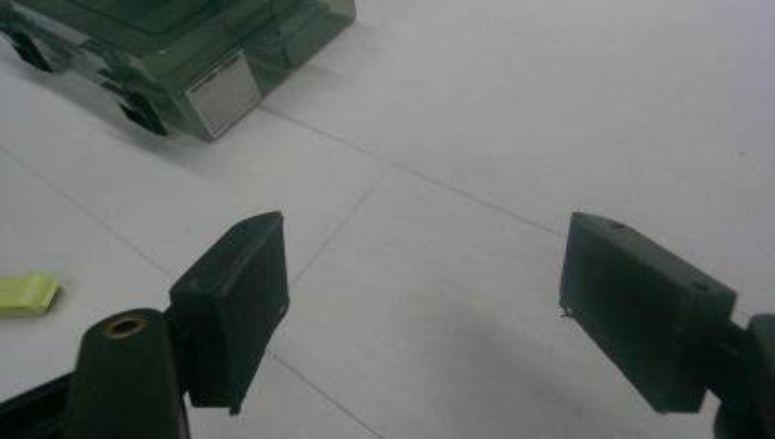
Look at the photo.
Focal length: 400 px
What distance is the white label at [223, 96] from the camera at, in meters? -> The depth is 0.189 meters.
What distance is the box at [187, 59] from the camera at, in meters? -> The depth is 0.170 meters.
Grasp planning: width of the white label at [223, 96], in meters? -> 0.032 meters
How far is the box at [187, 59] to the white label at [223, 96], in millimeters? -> It's about 23 millimeters.
